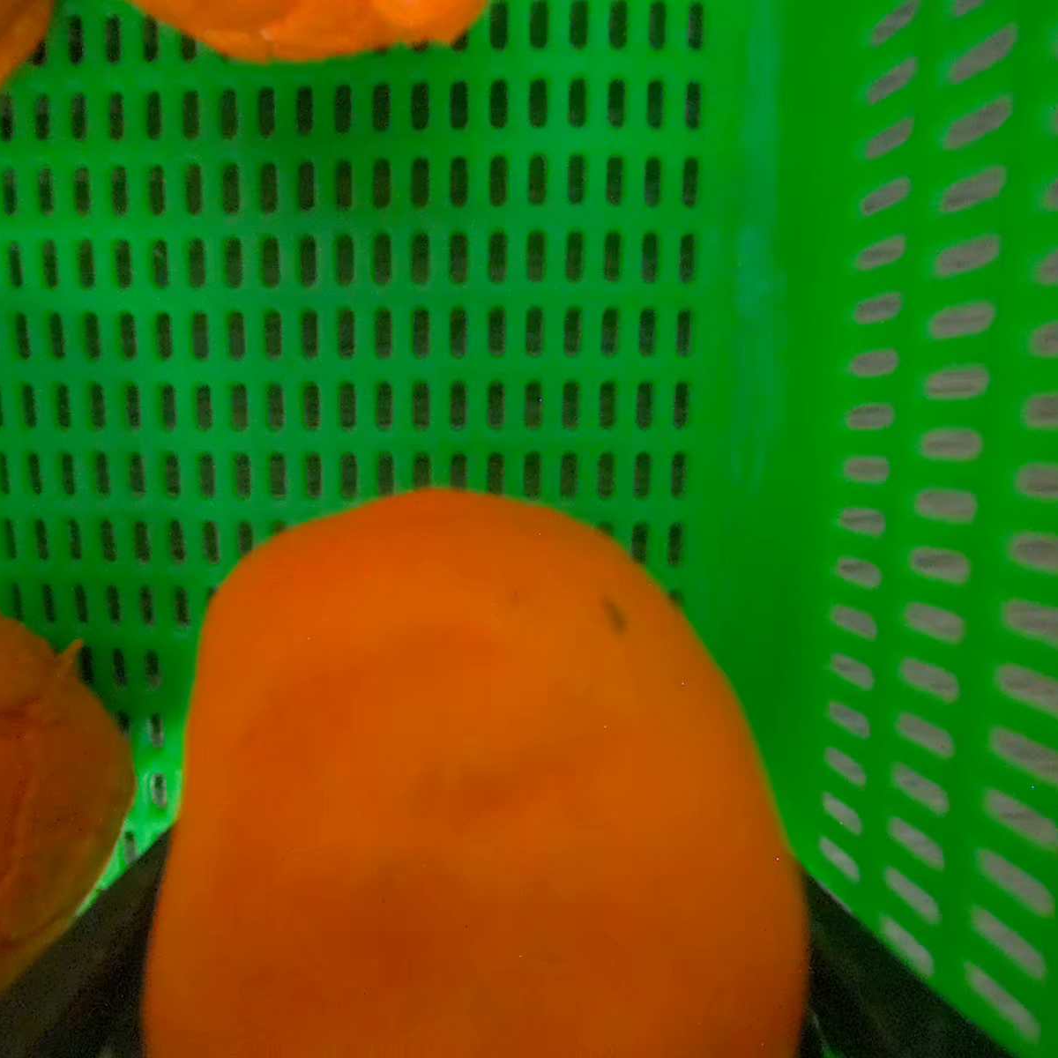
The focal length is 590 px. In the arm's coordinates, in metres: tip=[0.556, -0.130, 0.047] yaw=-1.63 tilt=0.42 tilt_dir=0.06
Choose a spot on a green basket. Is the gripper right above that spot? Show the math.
Green basket: pixel (819, 288)
Spot straight below the gripper: (454, 781)
Error right in the picture ≈ 0.062 m
Error up in the picture ≈ 0.085 m
Picture right, in the arm's axes = (cos(yaw), sin(yaw)) = (cos(-1.63), sin(-1.63)) = (-0.059, -0.998)
Picture up, in the arm's axes = (-sin(yaw), cos(yaw)) = (0.998, -0.059)
Move = error right × picture right + error up × picture up = 0.062 × (-0.059, -0.998) + 0.085 × (0.998, -0.059) = (0.081, -0.067) m
Target = tip + move = (0.556, -0.130) + (0.081, -0.067) = (0.637, -0.197) m
Distance to move = √(0.081² + (-0.067)²) = 0.105 m
Lined up (within 0.02 m)? 0.105 ≥ 0.02, so no
